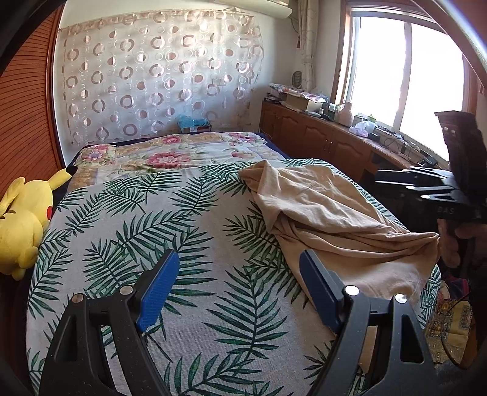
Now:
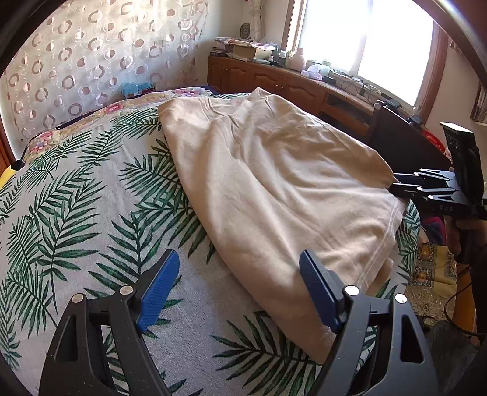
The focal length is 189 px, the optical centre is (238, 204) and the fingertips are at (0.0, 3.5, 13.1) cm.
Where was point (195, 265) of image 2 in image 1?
[295, 309]
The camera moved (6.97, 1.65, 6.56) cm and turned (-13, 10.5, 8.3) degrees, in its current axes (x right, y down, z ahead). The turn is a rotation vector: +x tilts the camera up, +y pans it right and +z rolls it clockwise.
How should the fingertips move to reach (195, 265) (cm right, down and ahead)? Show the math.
Same point in image 1: (295, 309)
Lens distortion: too large to triangulate
Depth by eye: about 13.0 cm
Right of the camera: about -3.1 cm
Down from the camera: about 4.5 cm
Offset = (right, down, depth) - fingertips = (-3.1, 4.5, 13.0) - (0.0, 3.5, 13.1) = (-3.1, 1.0, -0.1) cm
Would closing now pinch that exact spot? maybe
